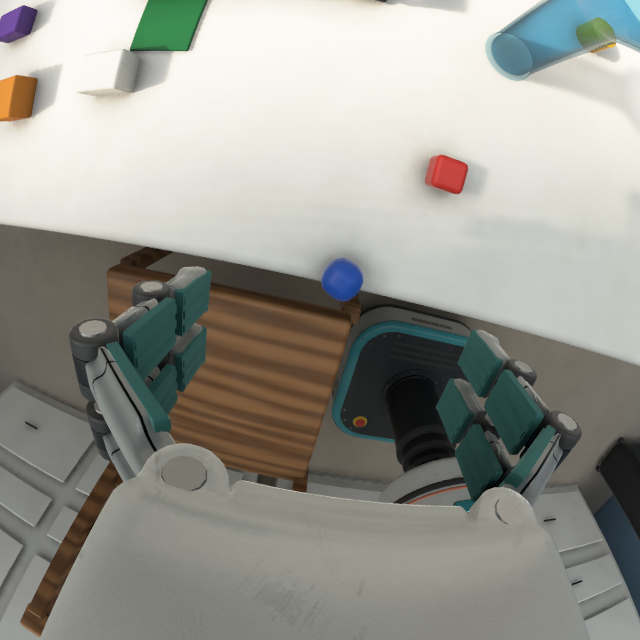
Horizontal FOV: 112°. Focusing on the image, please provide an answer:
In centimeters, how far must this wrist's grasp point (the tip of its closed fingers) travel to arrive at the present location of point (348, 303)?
48.6

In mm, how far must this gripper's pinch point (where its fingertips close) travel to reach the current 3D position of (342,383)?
875

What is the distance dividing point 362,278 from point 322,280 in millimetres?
33

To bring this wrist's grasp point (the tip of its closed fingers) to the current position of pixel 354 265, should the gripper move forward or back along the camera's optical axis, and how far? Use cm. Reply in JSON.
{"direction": "forward", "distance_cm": 11.7}

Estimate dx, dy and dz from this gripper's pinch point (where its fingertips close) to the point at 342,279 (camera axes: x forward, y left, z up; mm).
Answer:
(110, -11, 44)

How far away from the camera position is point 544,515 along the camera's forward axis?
129.9cm

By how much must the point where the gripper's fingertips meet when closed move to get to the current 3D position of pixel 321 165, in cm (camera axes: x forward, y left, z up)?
(10.3, 0.6, 14.1)

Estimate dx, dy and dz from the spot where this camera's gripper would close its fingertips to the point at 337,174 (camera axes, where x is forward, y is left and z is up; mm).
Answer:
(106, -8, 133)

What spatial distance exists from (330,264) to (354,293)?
0.031 meters

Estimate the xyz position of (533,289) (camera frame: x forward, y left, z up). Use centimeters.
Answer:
(28.6, -21.9, 3.1)

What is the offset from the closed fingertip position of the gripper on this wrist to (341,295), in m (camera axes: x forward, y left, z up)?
(0.117, -0.011, 0.032)

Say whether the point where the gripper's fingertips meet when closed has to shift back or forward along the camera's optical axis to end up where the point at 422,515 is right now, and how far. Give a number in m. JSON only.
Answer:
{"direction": "back", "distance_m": 0.097}

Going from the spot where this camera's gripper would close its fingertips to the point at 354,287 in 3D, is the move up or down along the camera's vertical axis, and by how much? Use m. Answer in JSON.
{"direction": "up", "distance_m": 0.038}

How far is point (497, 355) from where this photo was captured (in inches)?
4.71

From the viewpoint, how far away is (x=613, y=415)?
51.22 inches

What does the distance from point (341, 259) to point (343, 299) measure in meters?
0.033

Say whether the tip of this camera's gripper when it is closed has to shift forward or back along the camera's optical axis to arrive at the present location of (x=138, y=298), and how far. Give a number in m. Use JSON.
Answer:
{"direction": "back", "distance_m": 0.049}

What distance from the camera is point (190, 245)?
28.5 cm

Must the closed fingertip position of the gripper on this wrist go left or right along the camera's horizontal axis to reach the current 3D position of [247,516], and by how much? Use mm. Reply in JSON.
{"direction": "left", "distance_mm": 18}

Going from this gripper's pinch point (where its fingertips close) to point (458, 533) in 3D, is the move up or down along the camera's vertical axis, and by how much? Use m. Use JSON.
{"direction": "down", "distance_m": 0.024}
